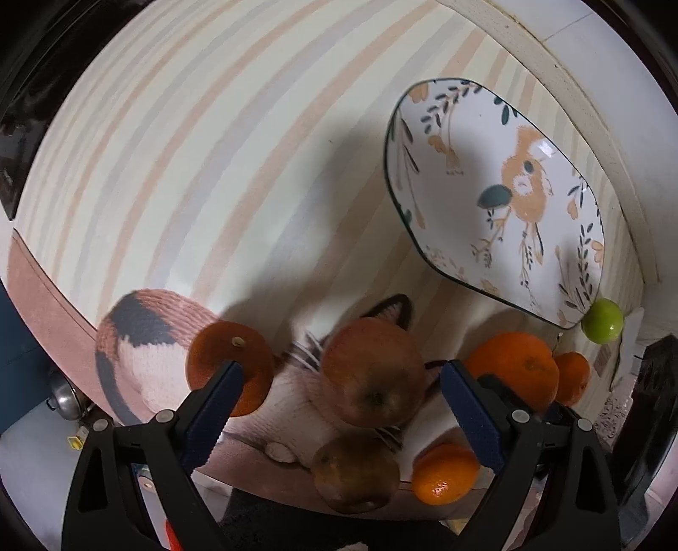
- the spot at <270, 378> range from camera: 13.4 centimeters
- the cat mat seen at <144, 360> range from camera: 15.3 centimeters
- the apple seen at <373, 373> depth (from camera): 11.9 centimeters
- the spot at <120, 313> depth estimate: 14.5 centimeters
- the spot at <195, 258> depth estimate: 15.1 centimeters
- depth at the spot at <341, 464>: 14.4 centimeters
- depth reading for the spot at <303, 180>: 15.5 centimeters
